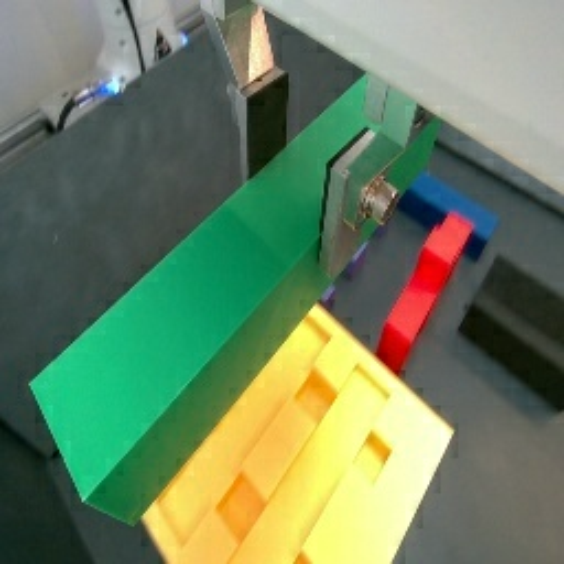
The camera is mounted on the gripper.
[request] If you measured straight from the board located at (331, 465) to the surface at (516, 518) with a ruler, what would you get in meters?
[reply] 0.186
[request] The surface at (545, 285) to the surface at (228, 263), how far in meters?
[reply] 0.430
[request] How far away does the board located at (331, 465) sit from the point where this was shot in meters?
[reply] 0.318
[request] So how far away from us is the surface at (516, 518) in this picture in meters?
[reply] 0.329
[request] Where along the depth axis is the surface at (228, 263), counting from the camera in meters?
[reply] 0.140
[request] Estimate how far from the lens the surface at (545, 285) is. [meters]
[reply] 0.404
